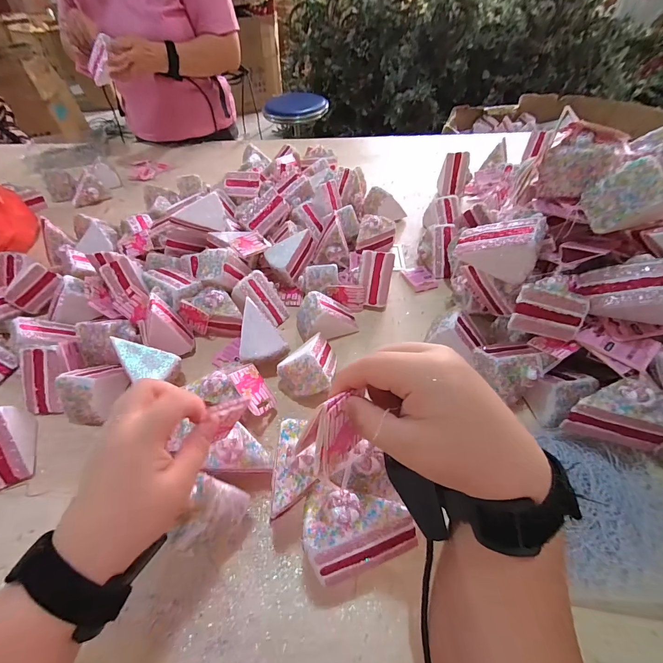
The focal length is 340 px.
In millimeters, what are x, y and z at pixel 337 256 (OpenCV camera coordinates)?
(7, -126, 592)

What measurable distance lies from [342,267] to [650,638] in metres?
0.55

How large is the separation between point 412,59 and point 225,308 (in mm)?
2596

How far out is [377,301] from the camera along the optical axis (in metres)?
0.56

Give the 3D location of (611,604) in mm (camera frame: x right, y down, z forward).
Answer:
(253, 248, 312)

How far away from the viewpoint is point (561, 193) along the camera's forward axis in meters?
0.44

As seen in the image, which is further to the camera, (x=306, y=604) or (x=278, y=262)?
(x=278, y=262)

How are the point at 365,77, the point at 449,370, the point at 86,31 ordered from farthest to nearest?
the point at 365,77 → the point at 86,31 → the point at 449,370

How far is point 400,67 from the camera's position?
7.676 feet

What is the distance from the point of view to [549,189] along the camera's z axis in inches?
17.42

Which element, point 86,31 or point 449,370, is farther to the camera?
point 86,31

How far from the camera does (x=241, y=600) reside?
0.986 feet

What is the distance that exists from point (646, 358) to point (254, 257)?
1.780 feet

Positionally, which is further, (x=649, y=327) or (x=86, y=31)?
(x=86, y=31)

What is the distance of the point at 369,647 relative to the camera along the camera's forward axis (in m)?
0.28

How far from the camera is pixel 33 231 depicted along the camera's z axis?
26.33 inches

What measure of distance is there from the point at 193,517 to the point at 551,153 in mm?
544

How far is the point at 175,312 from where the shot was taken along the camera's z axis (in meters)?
0.49

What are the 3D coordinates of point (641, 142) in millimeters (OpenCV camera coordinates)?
(393, -239, 473)

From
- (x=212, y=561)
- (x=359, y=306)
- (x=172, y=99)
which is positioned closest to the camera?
(x=212, y=561)

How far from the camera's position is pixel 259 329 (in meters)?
0.45

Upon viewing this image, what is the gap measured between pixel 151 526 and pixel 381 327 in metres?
0.42

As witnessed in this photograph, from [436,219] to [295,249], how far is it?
0.31 meters
